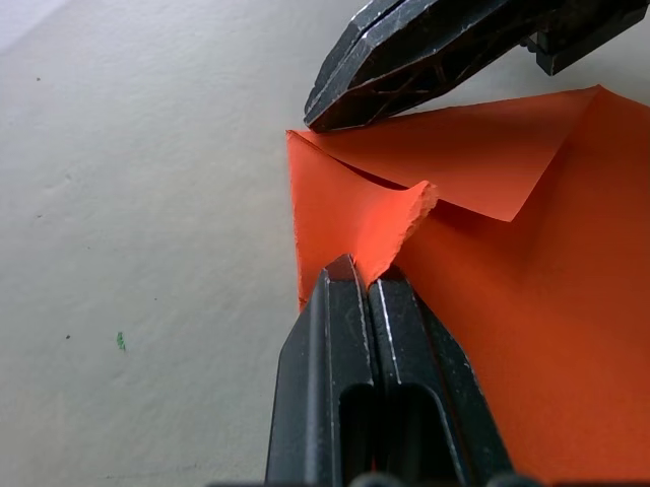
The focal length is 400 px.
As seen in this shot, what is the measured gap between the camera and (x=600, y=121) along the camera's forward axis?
0.123 meters

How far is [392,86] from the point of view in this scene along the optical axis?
106 millimetres

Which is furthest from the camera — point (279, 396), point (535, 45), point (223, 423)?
point (535, 45)

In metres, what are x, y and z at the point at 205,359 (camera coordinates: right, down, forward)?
(-0.028, 0.028, 0.093)

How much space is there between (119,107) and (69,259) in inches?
2.39

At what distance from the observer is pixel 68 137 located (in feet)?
0.436

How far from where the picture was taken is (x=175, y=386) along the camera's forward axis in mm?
90

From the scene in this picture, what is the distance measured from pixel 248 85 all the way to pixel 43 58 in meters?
0.089

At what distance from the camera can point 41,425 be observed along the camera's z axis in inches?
3.42

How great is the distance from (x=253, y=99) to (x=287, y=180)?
3.8cm

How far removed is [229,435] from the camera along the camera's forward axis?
0.085m

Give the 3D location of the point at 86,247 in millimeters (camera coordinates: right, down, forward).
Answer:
(-65, 2, 110)

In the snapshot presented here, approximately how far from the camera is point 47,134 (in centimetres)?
13.5

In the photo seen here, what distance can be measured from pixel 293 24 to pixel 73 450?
0.521 ft

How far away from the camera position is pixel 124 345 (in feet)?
0.313

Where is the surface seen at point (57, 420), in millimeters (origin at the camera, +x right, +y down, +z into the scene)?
(-59, 39, 87)

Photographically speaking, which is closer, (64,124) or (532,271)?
(532,271)

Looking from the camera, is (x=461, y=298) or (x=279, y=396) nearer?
(x=279, y=396)

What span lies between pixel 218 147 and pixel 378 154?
50 mm

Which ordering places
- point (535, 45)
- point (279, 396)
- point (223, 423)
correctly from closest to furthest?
point (279, 396), point (223, 423), point (535, 45)

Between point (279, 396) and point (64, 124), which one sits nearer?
point (279, 396)

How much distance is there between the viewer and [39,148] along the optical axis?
132mm

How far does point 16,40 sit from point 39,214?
101 mm
